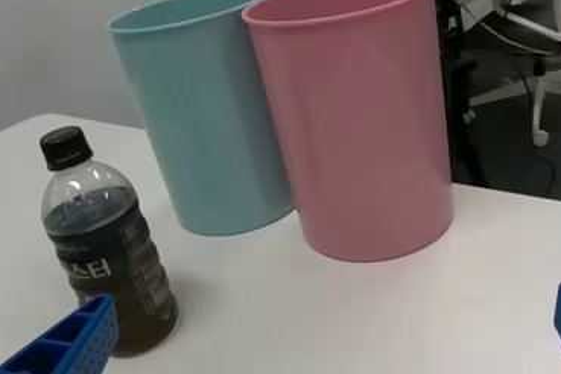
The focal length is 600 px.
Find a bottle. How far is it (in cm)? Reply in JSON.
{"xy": [105, 244], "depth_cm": 42.8}
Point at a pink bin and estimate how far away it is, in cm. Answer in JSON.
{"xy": [361, 110], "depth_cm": 46.3}
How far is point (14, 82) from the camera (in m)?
1.56
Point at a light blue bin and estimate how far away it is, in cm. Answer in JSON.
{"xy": [202, 107], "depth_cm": 54.8}
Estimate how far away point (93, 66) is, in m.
1.73
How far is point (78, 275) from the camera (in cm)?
43.5
